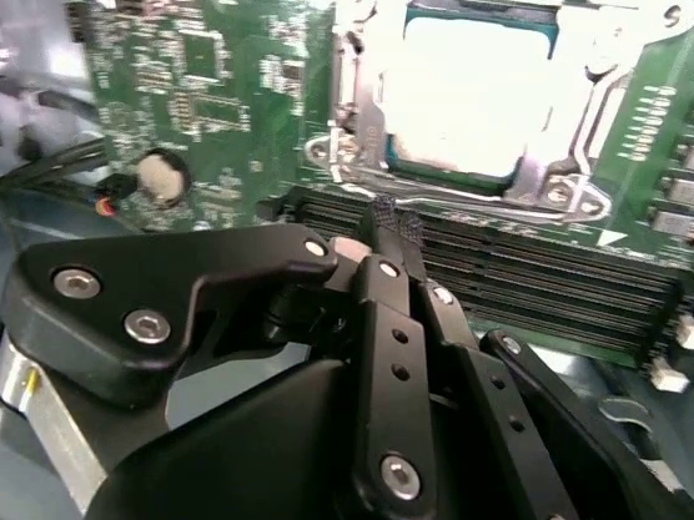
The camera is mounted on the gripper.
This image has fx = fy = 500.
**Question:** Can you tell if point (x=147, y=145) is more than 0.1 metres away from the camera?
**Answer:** Yes.

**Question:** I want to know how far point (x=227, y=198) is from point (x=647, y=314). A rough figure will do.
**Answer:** 0.16 metres.

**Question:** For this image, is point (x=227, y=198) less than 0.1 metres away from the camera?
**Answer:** No.

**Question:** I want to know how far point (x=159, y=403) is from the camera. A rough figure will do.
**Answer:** 0.07 metres.

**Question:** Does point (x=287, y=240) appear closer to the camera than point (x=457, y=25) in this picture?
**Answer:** Yes.

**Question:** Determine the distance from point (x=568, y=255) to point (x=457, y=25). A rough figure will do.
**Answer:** 0.08 metres.

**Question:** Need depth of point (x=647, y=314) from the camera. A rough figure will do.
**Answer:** 0.17 metres.

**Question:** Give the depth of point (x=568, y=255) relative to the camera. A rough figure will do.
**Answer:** 0.17 metres.

